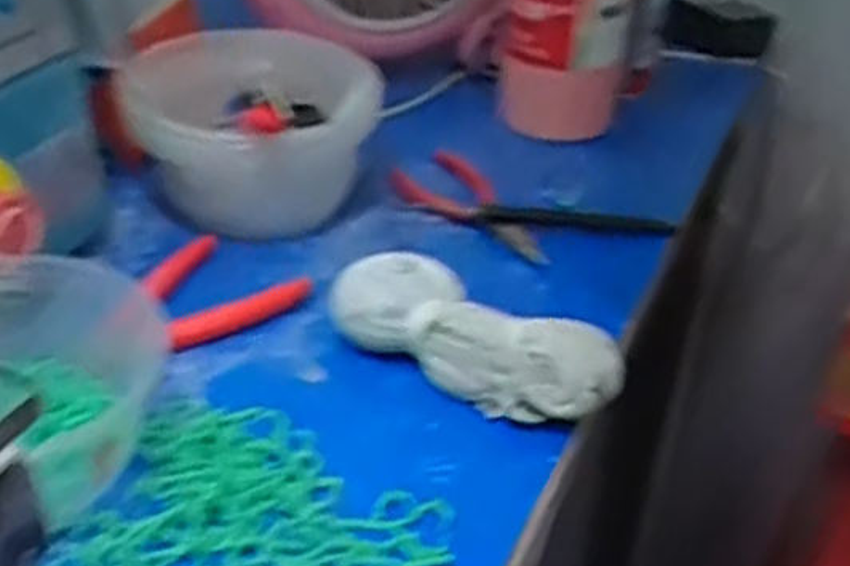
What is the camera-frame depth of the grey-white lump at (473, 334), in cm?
47.8
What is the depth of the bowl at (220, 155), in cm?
56.9
